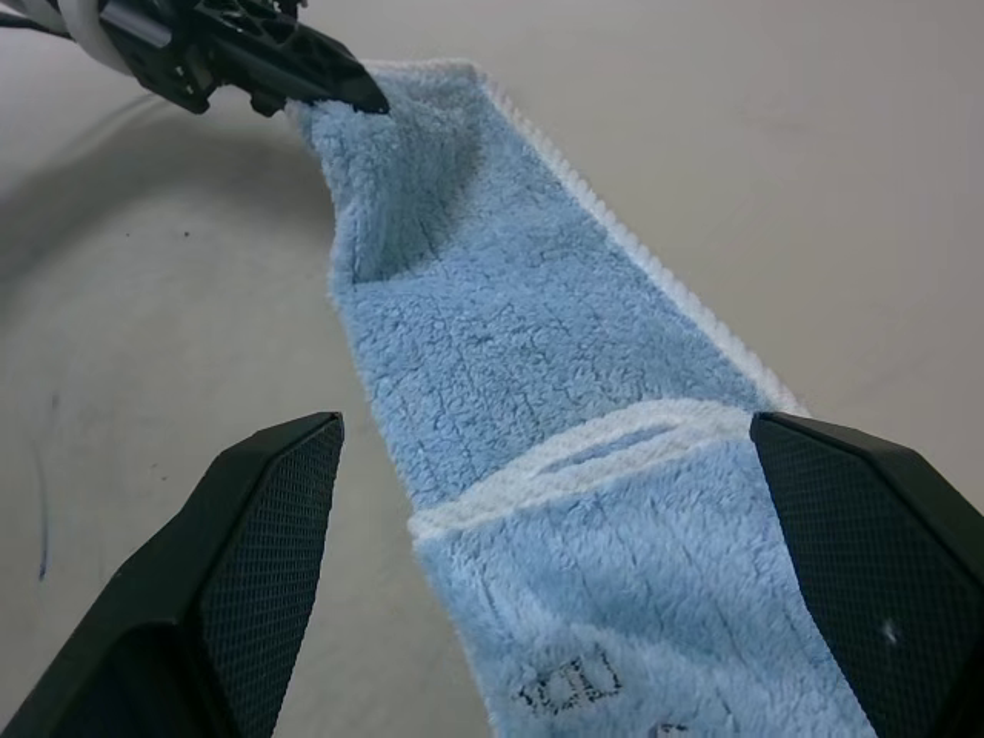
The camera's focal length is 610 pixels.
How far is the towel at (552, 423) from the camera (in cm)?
18.7
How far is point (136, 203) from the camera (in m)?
0.296
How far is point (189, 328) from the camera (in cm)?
23.6
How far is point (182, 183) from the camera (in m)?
0.302
